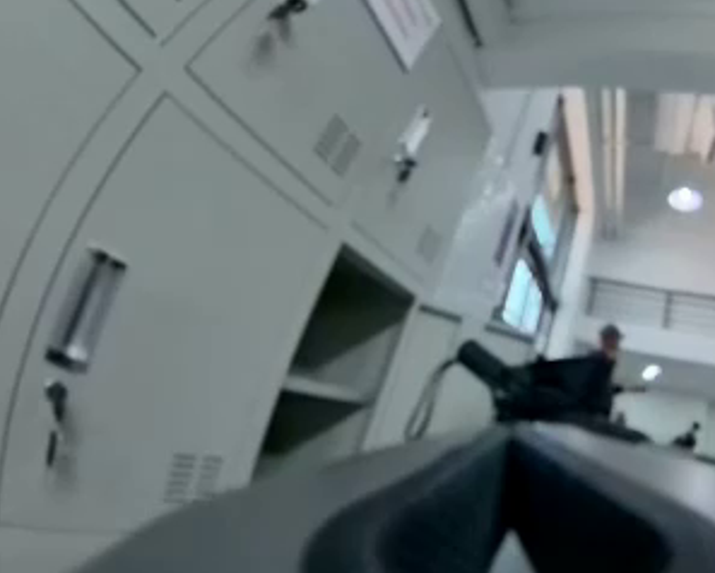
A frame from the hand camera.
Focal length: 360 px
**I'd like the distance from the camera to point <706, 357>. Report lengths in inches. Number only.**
146.0

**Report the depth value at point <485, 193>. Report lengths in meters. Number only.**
1.026

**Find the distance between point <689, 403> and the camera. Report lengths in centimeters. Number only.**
406.6

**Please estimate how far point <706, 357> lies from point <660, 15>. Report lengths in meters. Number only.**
5.336

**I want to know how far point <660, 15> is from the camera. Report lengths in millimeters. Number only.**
913

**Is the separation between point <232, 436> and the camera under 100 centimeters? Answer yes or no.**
yes

